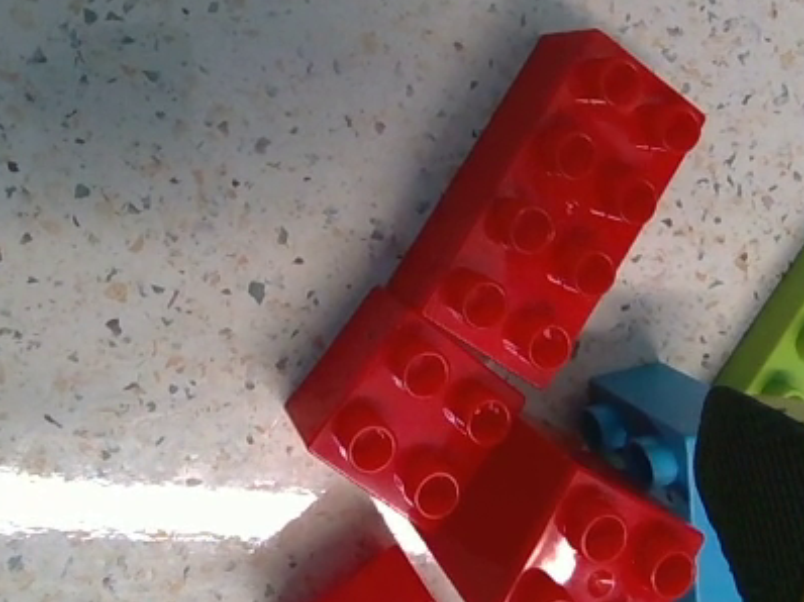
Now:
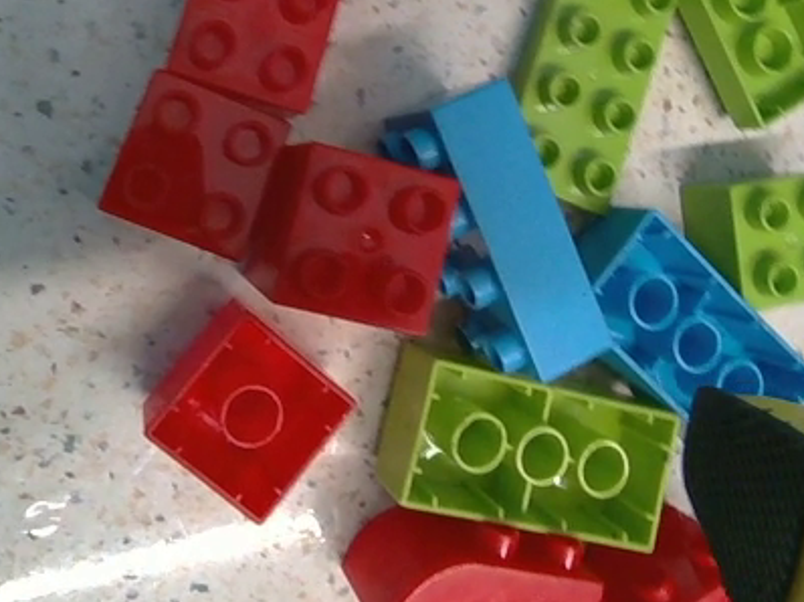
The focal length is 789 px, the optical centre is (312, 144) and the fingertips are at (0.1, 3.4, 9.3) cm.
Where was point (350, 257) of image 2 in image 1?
[579, 598]
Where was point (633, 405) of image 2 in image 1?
out of view
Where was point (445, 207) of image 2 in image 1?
[692, 571]
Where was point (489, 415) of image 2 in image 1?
out of view
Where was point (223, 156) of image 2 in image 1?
[454, 424]
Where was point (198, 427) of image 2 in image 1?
out of view
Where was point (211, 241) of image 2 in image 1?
[415, 513]
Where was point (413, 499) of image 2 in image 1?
out of view
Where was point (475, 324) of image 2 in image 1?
out of view
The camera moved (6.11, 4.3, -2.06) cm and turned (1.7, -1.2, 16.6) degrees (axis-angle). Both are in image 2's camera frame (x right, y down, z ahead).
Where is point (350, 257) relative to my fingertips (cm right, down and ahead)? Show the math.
Same point in image 1: (579, 598)
Lens distortion: small
Without the rotation = (579, 598) rotated by (-1.7, 1.2, -16.6) degrees = (727, 533)
Disparity in x = 727 - 350 = 377 px
Pixels from centre = 727 - 312 = 415 px
Depth = (focal length * move right - pixels from centre * move ahead) / disparity = (789 * 6.11 - 415 * (-2.06)) / 377 = (4820.79 - (-854.9)) / 377 = 5675.69 / 377 = 15.1 cm
Right of the camera = (x - centre x) * depth / focal length = (350 - 312) * 15.1 / 789 = 0.7 cm
Down from the camera = (y - centre y) * depth / focal length = (257 - 144) * 15.1 / 789 = 2.2 cm
Offset = (right, down, depth) - fingertips = (0.7, 2.2, 15.1) - (0.1, 3.4, 9.3) = (0.6, -1.2, 5.8) cm
Is that point where the fingertips would close? no
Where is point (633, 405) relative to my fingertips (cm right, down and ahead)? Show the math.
Same point in image 1: out of view, so can't triangulate
Estimated depth: about 17.8 cm
Right of the camera = (x - centre x) * depth / focal length = (633 - 312) * 17.8 / 789 = 7.2 cm
Down from the camera = (y - centre y) * depth / focal length = (405 - 144) * 17.8 / 789 = 5.9 cm
Offset = (right, down, depth) - fingertips = (7.2, 5.9, 17.8) - (0.1, 3.4, 9.3) = (7.1, 2.5, 8.5) cm
Is that point where the fingertips would close? no
